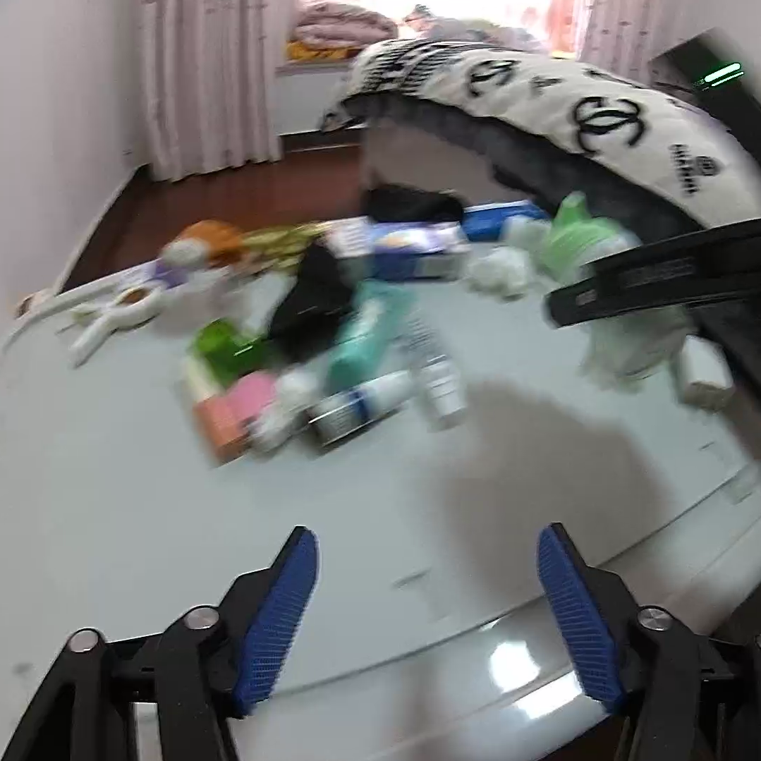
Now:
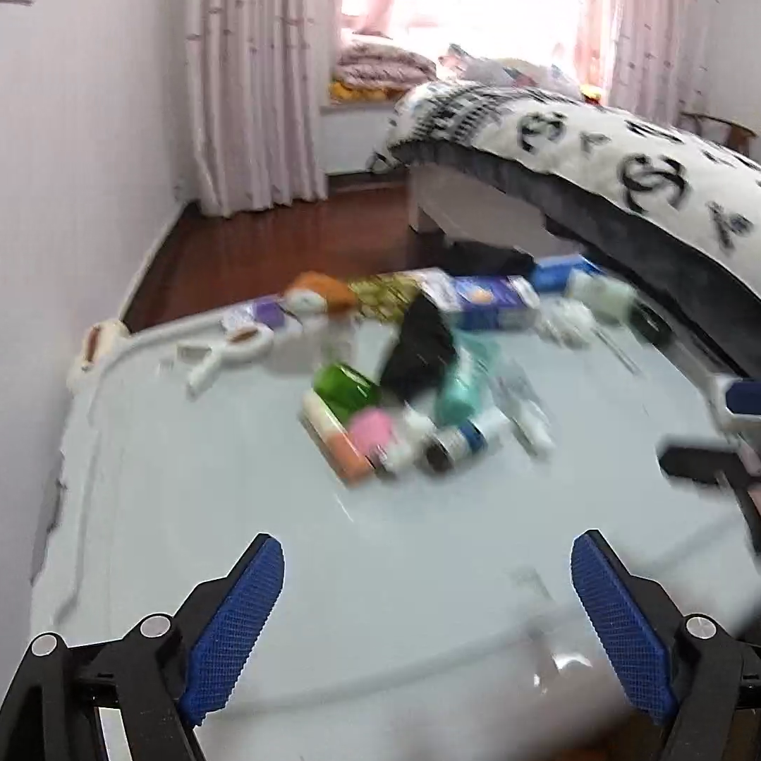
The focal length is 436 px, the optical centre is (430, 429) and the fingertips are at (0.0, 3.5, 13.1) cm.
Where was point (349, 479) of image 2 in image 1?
[219, 453]
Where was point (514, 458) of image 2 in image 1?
[413, 426]
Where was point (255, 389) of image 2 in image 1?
[139, 354]
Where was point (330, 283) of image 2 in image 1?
[217, 231]
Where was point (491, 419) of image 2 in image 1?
[390, 380]
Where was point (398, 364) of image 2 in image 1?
[281, 319]
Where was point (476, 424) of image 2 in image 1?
[371, 386]
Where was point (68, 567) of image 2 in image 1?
out of view
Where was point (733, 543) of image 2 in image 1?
[687, 534]
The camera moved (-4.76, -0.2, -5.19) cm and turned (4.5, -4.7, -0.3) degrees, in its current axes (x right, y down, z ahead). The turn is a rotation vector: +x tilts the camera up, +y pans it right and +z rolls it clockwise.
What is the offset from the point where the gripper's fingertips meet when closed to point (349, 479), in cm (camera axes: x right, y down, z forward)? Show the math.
Match in image 1: (219, 453)
Lens distortion: too large to triangulate
Estimated depth ≈ 28.3 cm
Right of the camera ≈ -5.4 cm
Down from the camera ≈ 3.3 cm
From the fingertips = (right, down, depth) - fingertips = (-5.4, 3.3, 28.3) - (0.0, 3.5, 13.1) = (-5.4, -0.2, 15.2) cm
Between the fingers? no
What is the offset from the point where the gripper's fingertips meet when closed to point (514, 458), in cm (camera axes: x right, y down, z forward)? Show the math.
Match in image 1: (413, 426)
Lens distortion: small
Corrected for the turn = (413, 426) rotated by (-4.5, 4.7, 0.3) degrees = (449, 460)
Parallax in x = 449 - 514 = -65 px
Pixels from centre = 449 - 430 = 19 px
Depth = (focal length * move right - pixels from centre * move ahead) / parallax = (436 * (-4.76) - 19 * (-5.19)) / (-65) = (-2075.36 - (-98.61)) / (-65) = -1976.75 / (-65) = 30.4 cm
Right of the camera = (x - centre x) * depth / focal length = (514 - 430) * 30.4 / 436 = 5.9 cm
Down from the camera = (y - centre y) * depth / focal length = (458 - 429) * 30.4 / 436 = 2.0 cm
From the fingertips = (right, down, depth) - fingertips = (5.9, 2.0, 30.4) - (0.0, 3.5, 13.1) = (5.9, -1.5, 17.3) cm
Between the fingers? no
